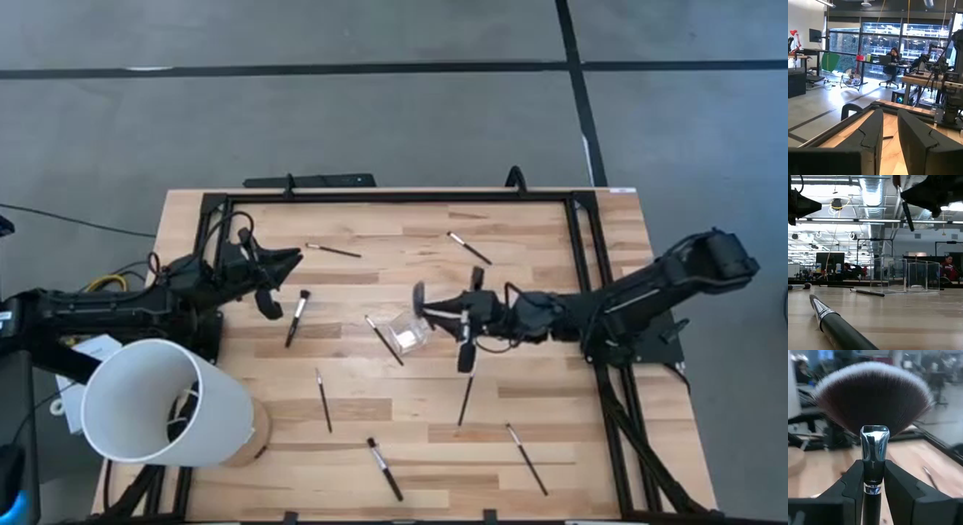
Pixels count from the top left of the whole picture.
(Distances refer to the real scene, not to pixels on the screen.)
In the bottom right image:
From the spot at pixel x=923, y=410, how far is the spot at pixel x=944, y=403?

531 cm

quick check: the fan brush at pixel x=872, y=396 or the spot at pixel x=934, y=357 closer to cam?

the fan brush at pixel x=872, y=396

Estimate the true distance between the ferrule at pixel x=873, y=488 and the spot at pixel x=957, y=459.

51 cm

How far is the ferrule at pixel x=873, y=488 from where the picture was taken?

10 cm

